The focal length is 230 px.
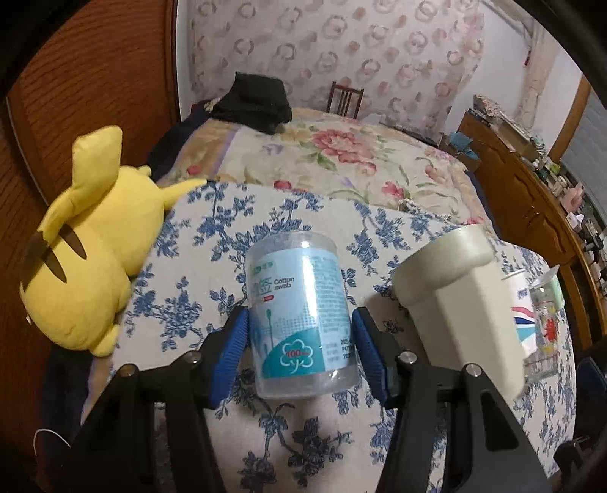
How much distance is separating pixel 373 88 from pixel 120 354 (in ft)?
6.45

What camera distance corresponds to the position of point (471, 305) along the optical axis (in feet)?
0.37

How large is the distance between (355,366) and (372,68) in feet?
6.22

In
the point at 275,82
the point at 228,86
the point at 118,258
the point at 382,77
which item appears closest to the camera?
the point at 118,258

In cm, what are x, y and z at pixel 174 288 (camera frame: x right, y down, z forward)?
(-10.0, 2.9, 16.2)

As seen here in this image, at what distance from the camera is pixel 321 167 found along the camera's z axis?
2.446 ft

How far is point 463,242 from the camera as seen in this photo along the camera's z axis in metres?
0.12

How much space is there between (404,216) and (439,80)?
6.111ft

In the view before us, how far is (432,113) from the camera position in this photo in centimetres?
145.1

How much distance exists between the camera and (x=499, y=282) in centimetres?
11.6

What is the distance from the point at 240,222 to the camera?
0.695 ft

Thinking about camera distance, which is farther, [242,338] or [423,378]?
[242,338]

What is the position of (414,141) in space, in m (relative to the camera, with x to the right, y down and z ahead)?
(0.605, -0.598, 1.058)

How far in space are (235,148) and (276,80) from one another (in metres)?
0.49

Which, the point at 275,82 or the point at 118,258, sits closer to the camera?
the point at 118,258

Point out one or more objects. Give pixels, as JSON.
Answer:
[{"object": "clear cotton swab canister", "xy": [299, 303]}, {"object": "yellow plush", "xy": [87, 258]}]

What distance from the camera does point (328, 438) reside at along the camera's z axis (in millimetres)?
117

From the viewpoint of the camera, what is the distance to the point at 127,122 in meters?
0.51
